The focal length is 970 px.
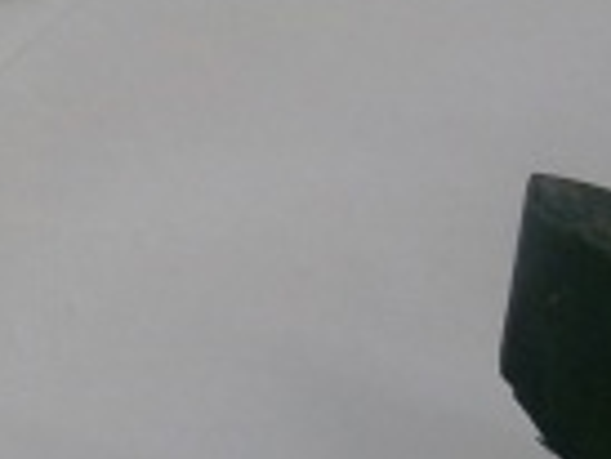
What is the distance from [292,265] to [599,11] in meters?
0.13

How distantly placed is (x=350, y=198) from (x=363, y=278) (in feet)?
0.08

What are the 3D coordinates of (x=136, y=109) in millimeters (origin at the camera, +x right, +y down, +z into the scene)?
(-44, -31, 247)

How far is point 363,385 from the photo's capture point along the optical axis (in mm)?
174

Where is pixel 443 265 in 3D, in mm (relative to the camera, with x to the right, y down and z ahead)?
(26, 7, 198)

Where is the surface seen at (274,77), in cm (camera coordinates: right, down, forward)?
(-0.9, -4.0, 25.7)

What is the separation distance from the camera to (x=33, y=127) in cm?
24.3

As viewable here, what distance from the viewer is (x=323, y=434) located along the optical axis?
16.6 centimetres

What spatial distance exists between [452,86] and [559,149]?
0.03 m

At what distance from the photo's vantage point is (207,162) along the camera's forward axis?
228mm

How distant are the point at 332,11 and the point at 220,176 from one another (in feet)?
0.27

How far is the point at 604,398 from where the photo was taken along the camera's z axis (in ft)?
0.29

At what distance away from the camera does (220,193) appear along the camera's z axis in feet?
0.71

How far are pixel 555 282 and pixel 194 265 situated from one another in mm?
113

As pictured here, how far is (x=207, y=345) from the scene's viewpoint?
0.598 ft

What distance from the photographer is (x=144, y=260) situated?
0.661ft

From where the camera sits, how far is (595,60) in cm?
25.6

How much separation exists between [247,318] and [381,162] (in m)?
0.06
